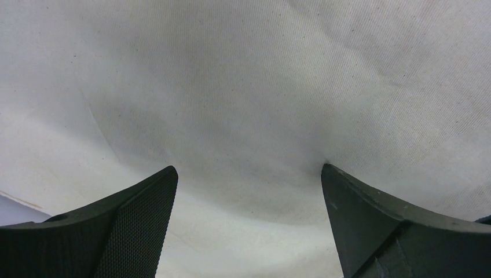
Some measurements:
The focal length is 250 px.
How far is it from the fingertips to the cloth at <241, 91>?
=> roughly 49 mm
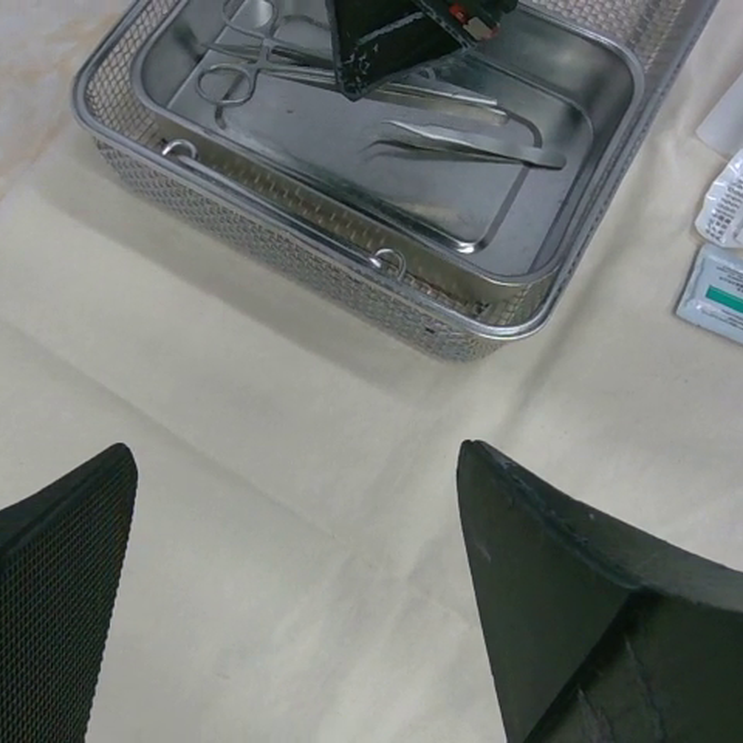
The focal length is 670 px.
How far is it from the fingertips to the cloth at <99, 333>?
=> roughly 236 mm
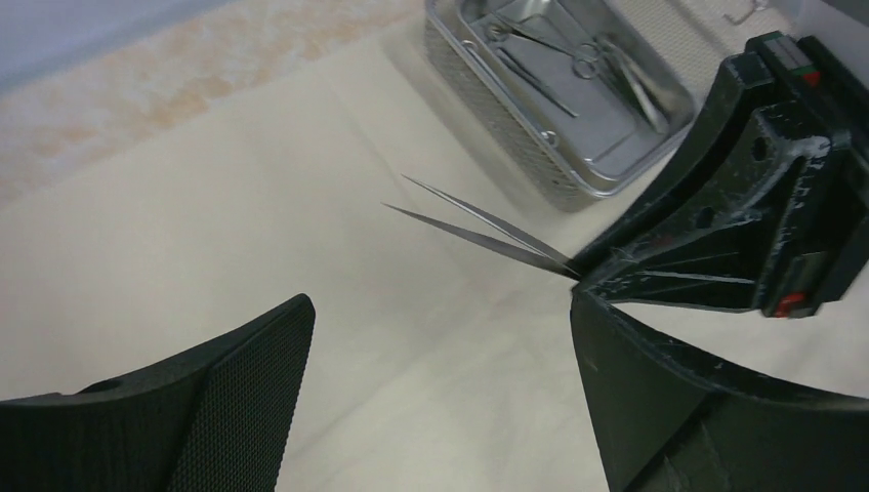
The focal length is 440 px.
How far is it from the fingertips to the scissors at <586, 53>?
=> roughly 444 mm
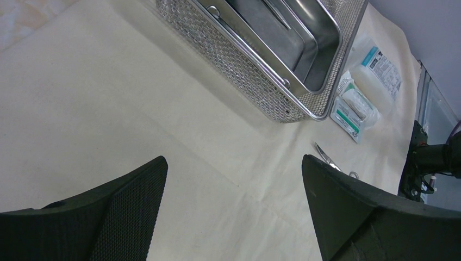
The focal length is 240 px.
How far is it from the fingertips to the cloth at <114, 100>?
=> roughly 156 mm
